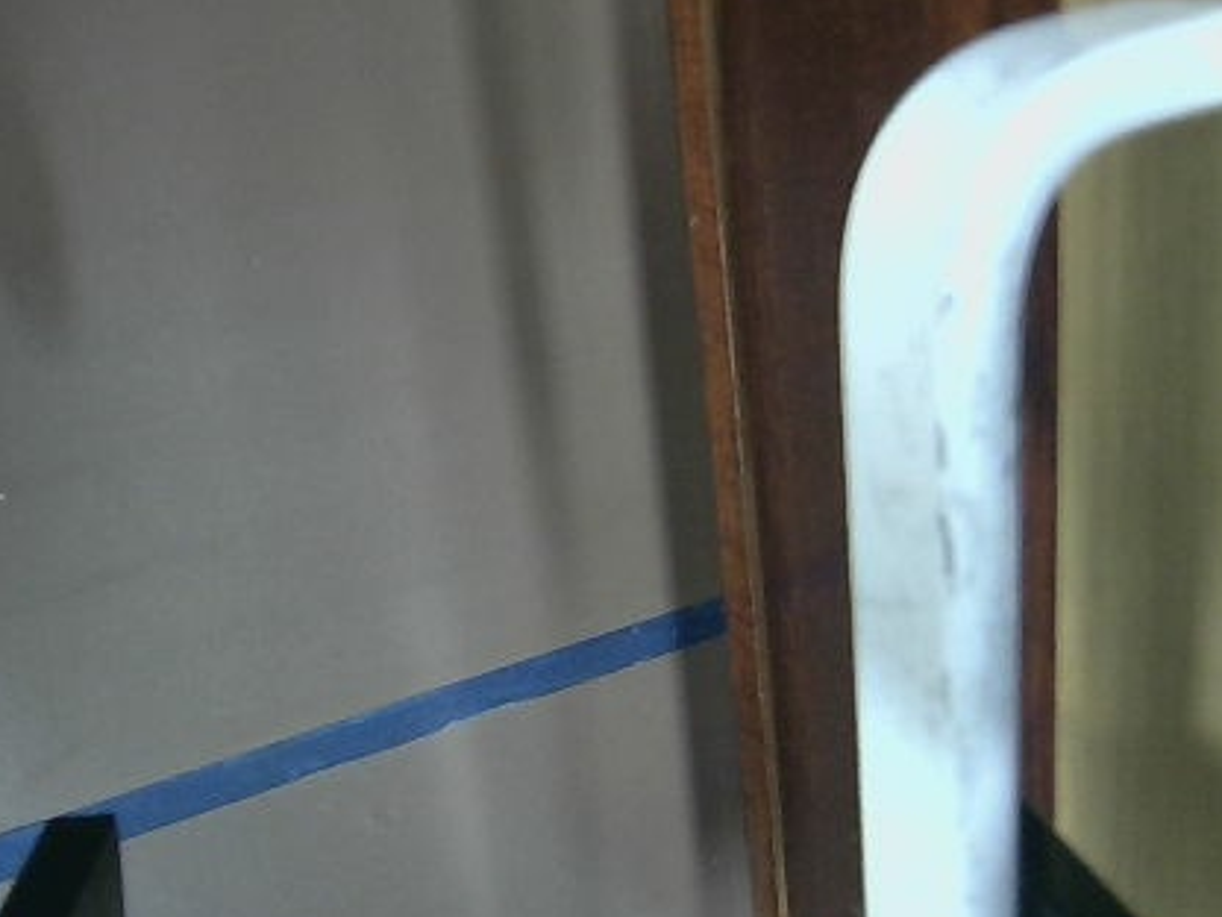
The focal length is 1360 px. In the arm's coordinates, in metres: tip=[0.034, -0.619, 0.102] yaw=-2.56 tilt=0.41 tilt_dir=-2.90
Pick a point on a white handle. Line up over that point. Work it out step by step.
White handle: pixel (970, 166)
Going straight down, the gripper lands at: (270, 531)
Offset right in the picture ≈ 0.025 m
Offset up in the picture ≈ 0.080 m
Picture right, in the arm's axes = (cos(yaw), sin(yaw)) = (cos(-2.56), sin(-2.56)) = (-0.836, -0.549)
Picture up, in the arm's axes = (-sin(yaw), cos(yaw)) = (0.549, -0.836)
Move = offset right * picture right + offset up * picture up = 0.025 * (-0.836, -0.549) + 0.080 * (0.549, -0.836) = (0.023, -0.081) m
Target = tip + move = (0.034, -0.619) + (0.023, -0.081) = (0.057, -0.700) m
Length of the move = sqrt(0.023^2 + (-0.081)^2) = 0.084 m
Lined up to begin with (within 0.02 m)? 0.084 >= 0.02, so no
